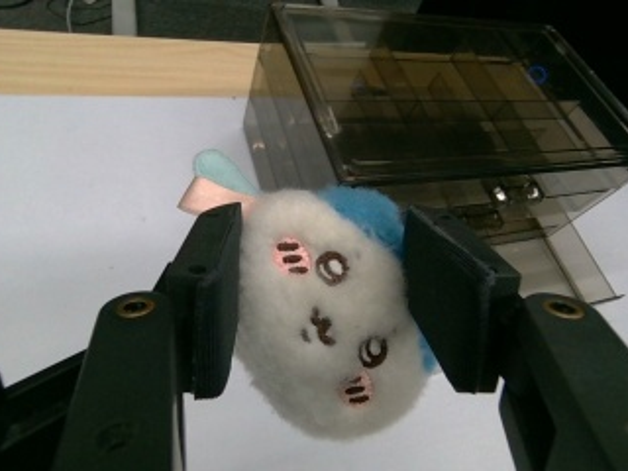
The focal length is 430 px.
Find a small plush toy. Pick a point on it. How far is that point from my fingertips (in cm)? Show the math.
Where the fingertips would meet: pixel (332, 243), depth ≈ 11.2 cm
Small plush toy: pixel (332, 352), depth ≈ 8.3 cm
Forward = object depth - fingertip depth = 8.3 - 11.2 = -2.9 cm
Right of the fingertips ≈ -0.3 cm
Down from the fingertips ≈ 2.1 cm
Distance = √(forward² + right² + down²) = √((-2.9)² + (-0.3)² + 2.1²) = 3.6 cm
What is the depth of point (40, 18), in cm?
129.6
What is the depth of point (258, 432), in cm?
22.4
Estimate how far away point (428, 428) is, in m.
0.249
